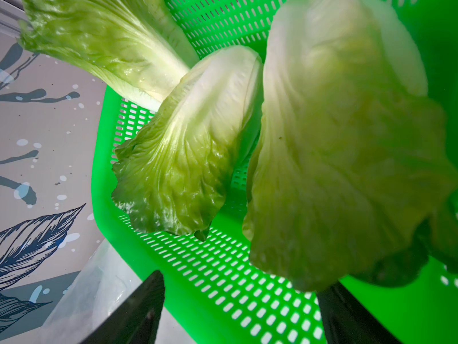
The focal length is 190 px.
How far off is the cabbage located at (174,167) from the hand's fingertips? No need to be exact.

10 centimetres

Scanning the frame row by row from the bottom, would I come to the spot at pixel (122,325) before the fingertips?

yes

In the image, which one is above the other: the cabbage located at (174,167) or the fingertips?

the cabbage located at (174,167)

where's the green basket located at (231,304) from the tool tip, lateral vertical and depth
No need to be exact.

left by 1 centimetre; down by 5 centimetres; forward by 2 centimetres

